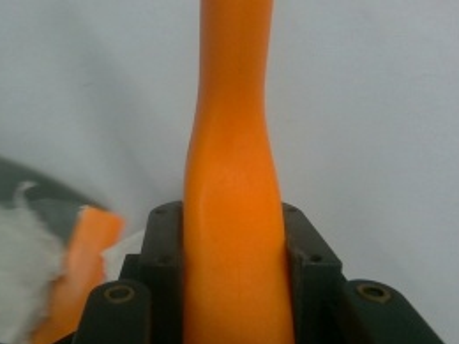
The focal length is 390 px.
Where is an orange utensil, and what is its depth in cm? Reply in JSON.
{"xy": [235, 291], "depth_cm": 7.9}
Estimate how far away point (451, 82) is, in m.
0.183
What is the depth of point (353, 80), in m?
0.185
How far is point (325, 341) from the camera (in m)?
0.078
